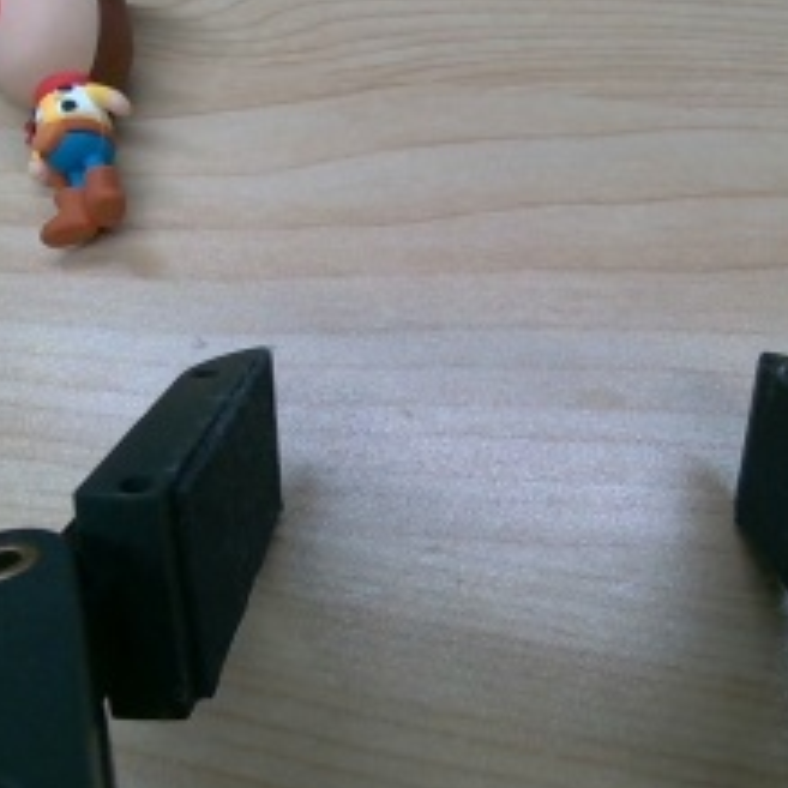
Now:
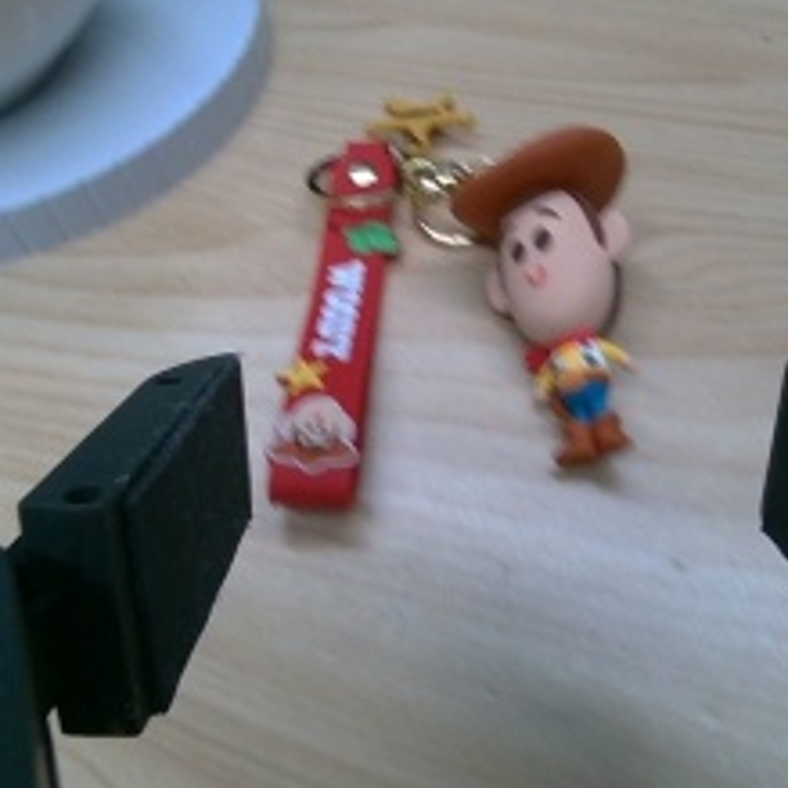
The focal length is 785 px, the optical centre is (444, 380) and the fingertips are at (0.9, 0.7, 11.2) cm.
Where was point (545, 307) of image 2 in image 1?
[4, 46]
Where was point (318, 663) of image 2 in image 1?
out of view
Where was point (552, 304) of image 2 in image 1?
[11, 39]
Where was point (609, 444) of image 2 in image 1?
[105, 207]
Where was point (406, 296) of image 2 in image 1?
out of view
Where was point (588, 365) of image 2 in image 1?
[66, 112]
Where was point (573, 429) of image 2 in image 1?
[64, 199]
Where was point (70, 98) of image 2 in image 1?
out of view
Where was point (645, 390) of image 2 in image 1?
[182, 151]
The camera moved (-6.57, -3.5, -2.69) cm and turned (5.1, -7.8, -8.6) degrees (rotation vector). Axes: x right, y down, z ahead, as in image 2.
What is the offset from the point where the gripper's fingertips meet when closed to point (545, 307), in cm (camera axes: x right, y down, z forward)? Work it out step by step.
Same point in image 1: (4, 46)
Lens distortion: small
Corrected for the turn = (4, 46) rotated by (-5.1, 7.8, 8.6) degrees = (191, 94)
Disparity in x = 191 − 545 = -354 px
Pixels from centre = 191 − 444 = -253 px
Depth = (focal length × move right − pixels from centre × move ahead) ÷ disparity = (785 × (-6.57) − (-253) × (-2.69)) ÷ (-354) = (-5157.45 − 680.57) ÷ (-354) = -5838.02 ÷ (-354) = 16.5 cm
Right of the camera = (x − centre x) × depth ÷ focal length = (545 − 444) × 16.5 ÷ 785 = 2.1 cm
Down from the camera = (y − centre y) × depth ÷ focal length = (307 − 380) × 16.5 ÷ 785 = -1.5 cm
From the fingertips = (right, down, depth) − fingertips = (2.1, -1.5, 16.5) − (0.9, 0.7, 11.2) = (1.2, -2.2, 5.3) cm
Would closing now pinch that exact spot? no
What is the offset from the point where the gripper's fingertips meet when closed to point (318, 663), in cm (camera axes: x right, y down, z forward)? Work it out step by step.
Same point in image 1: out of view, so can't triangulate
Depth ≈ 14.3 cm
Right of the camera = (x − centre x) × depth ÷ focal length = (318 − 444) × 14.3 ÷ 785 = -2.3 cm
Down from the camera = (y − centre y) × depth ÷ focal length = (663 − 380) × 14.3 ÷ 785 = 5.2 cm
From the fingertips = (right, down, depth) − fingertips = (-2.3, 5.2, 14.3) − (0.9, 0.7, 11.2) = (-3.2, 4.5, 3.1) cm
Would closing now pinch that exact spot? no
